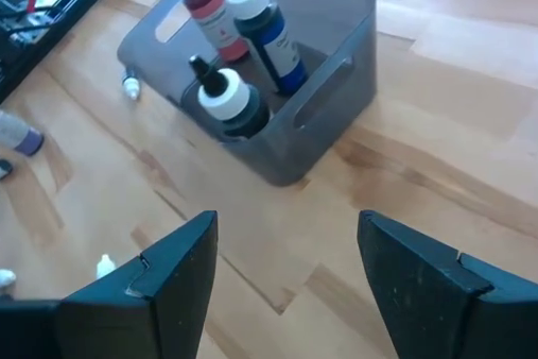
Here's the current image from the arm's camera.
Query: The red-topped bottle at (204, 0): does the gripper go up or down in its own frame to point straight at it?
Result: up
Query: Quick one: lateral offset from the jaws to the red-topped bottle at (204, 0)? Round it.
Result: 0.06 m left
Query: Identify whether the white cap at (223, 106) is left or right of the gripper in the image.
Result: left
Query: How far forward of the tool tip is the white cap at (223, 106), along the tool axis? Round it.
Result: 0.10 m
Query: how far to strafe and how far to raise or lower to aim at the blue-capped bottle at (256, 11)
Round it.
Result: 0.02 m left, then 0.07 m up
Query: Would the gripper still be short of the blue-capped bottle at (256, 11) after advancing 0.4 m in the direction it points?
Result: no
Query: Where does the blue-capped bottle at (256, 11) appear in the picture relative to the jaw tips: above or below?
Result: above
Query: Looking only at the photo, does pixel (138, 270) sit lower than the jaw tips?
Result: yes
